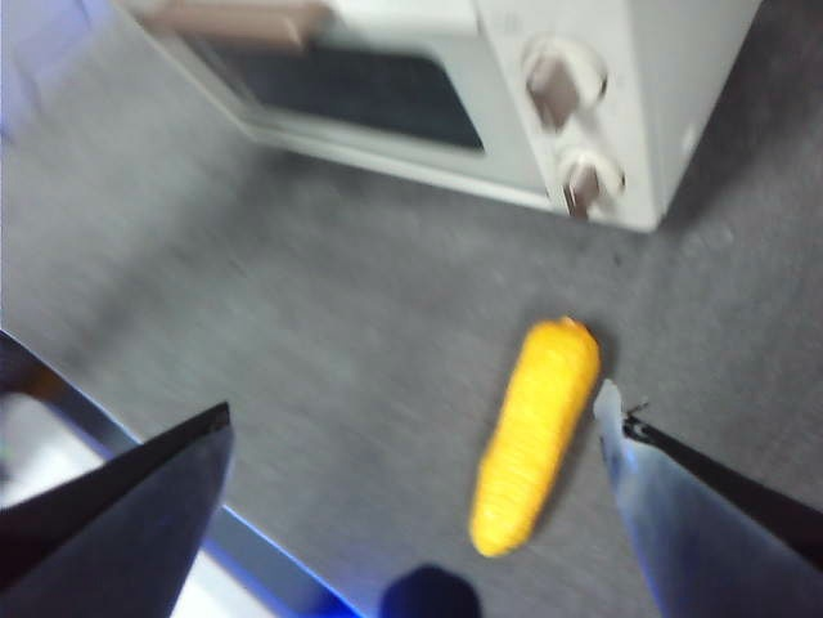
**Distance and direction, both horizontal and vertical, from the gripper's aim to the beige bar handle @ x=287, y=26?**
left: 6.2cm and up: 9.6cm

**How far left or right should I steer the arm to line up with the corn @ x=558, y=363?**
right: 7.8cm

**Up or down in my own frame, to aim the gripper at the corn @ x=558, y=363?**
down

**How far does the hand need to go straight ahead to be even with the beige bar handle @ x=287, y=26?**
18.5cm

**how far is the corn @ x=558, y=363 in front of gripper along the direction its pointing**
18.0cm

